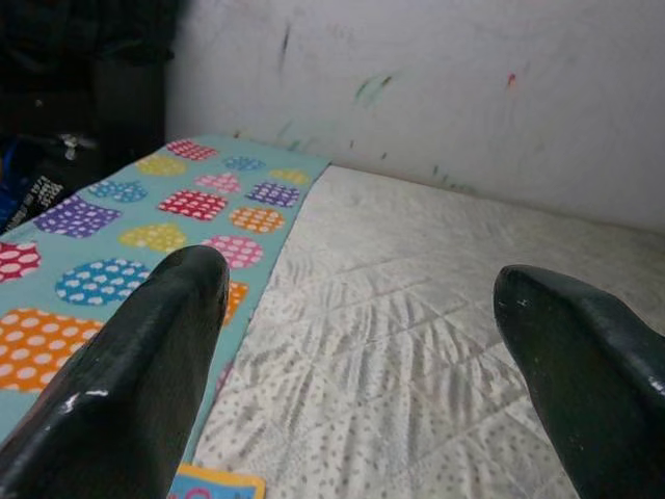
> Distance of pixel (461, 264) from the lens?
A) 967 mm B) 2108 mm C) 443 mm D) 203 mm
A
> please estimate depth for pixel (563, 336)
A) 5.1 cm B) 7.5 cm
B
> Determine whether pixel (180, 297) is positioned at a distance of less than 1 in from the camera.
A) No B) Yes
A
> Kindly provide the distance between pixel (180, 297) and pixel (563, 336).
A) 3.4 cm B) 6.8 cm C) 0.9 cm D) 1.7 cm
B
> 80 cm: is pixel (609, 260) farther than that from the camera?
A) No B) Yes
B
